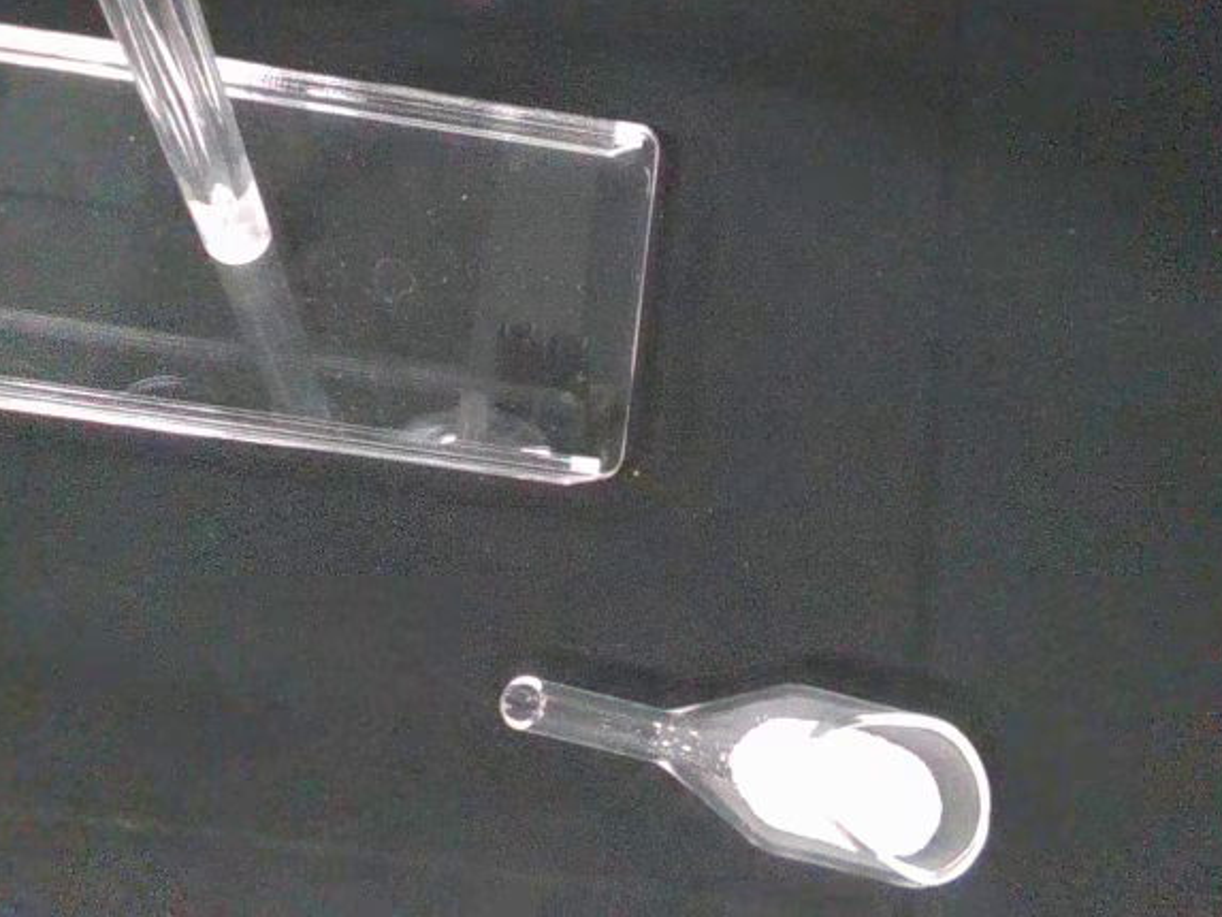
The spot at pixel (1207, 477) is 0.000 metres above the work surface.
